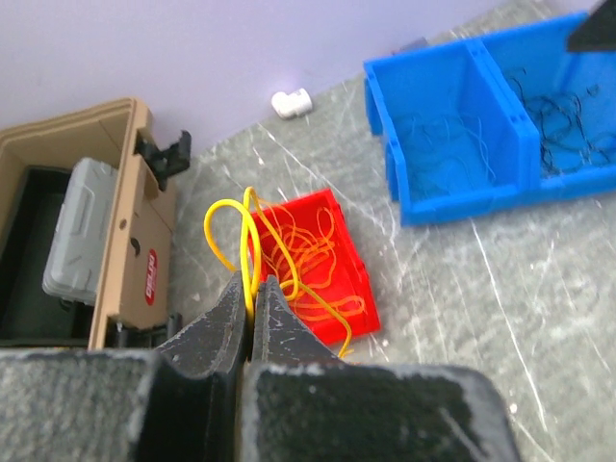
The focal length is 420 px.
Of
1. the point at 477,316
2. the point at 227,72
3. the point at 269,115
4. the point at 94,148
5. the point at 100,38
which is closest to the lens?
the point at 477,316

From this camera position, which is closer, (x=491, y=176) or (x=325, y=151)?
(x=491, y=176)

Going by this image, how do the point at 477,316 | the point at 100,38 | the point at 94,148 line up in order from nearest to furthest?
the point at 477,316
the point at 100,38
the point at 94,148

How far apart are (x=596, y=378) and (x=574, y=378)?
2.0cm

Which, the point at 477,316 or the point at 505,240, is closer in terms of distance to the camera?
the point at 477,316

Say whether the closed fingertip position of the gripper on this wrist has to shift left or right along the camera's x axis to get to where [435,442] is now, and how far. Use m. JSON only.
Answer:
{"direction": "right", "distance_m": 0.027}

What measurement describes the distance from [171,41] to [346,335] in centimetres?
47.6

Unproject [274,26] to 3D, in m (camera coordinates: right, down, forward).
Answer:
(-0.053, -0.319, 0.646)

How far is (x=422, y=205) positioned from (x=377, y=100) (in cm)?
15.4

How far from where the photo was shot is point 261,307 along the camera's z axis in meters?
0.11

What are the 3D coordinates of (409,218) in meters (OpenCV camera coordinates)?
(0.128, -0.015, 0.539)

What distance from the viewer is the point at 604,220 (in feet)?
1.78

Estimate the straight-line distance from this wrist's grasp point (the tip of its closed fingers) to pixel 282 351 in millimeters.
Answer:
70

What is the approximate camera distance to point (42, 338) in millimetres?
482

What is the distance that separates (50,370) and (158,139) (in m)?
0.71

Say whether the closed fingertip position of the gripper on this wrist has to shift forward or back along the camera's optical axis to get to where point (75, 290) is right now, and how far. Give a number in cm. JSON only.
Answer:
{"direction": "forward", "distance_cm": 30.7}

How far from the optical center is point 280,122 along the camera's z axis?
0.74 metres

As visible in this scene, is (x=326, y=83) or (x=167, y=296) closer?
(x=167, y=296)

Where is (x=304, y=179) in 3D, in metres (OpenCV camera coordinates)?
(-0.007, -0.081, 0.654)

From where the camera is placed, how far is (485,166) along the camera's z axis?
23.82 inches

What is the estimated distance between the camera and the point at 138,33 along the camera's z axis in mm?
562

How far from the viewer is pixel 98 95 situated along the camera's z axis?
0.60 m

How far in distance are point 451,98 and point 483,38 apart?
9.4cm

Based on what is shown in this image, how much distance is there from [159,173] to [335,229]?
9.35 inches

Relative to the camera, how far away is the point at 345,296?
1.732 feet

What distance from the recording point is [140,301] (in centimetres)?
47.0

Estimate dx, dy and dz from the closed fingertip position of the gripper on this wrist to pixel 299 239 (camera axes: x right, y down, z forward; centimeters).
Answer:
(0.5, -0.7, 42.0)
